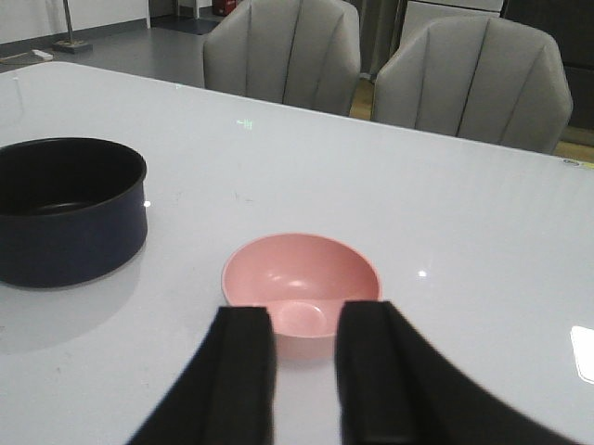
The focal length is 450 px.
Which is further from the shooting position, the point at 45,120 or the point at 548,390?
the point at 45,120

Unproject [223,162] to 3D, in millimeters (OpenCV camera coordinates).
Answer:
(-119, -77, 698)

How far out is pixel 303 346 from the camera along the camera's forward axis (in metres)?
0.344

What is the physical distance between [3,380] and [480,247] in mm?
498

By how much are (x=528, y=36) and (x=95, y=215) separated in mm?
1162

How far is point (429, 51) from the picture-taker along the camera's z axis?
1216 mm

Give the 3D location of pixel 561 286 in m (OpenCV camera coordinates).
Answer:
(0.286, 0.081, 0.501)

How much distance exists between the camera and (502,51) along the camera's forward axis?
1181mm

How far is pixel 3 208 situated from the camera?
0.484 metres

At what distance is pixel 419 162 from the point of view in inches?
29.80

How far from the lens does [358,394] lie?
8.2 centimetres

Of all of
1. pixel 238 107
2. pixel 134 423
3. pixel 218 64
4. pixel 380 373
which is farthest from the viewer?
pixel 218 64

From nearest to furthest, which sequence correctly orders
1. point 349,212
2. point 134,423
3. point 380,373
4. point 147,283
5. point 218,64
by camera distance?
point 380,373 < point 134,423 < point 147,283 < point 349,212 < point 218,64

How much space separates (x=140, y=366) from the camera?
14.56 inches

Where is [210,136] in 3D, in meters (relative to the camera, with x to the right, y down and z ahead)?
(-0.155, -0.130, 0.778)

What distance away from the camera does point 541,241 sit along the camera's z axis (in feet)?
1.898

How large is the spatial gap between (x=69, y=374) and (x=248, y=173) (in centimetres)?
37.7

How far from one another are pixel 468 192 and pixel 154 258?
45.5cm

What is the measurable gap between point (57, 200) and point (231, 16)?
38.45 inches

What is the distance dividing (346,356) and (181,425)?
36mm

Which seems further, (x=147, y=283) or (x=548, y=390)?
(x=147, y=283)

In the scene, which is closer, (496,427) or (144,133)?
(496,427)

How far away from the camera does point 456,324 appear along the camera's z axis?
0.438 m
